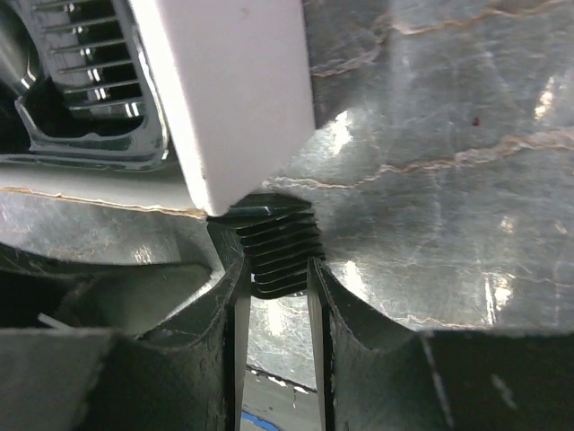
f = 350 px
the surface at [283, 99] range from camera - 98 mm
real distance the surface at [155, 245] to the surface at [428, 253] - 153 mm
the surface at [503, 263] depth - 116 mm
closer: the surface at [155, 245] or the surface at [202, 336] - The surface at [202, 336]
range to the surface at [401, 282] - 139 mm
